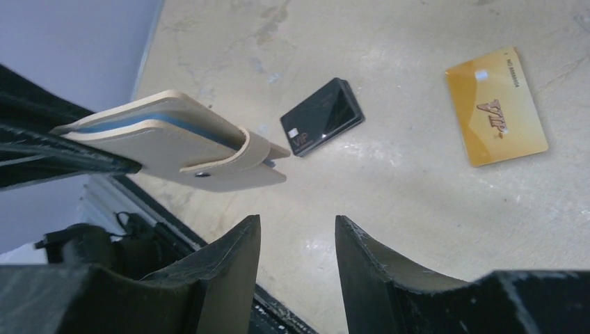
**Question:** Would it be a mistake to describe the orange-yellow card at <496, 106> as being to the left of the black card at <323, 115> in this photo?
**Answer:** yes

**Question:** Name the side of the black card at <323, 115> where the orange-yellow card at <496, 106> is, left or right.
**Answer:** right

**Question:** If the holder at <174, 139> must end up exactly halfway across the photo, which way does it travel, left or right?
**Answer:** right

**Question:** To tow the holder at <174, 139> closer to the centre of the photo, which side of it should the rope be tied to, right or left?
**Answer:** right

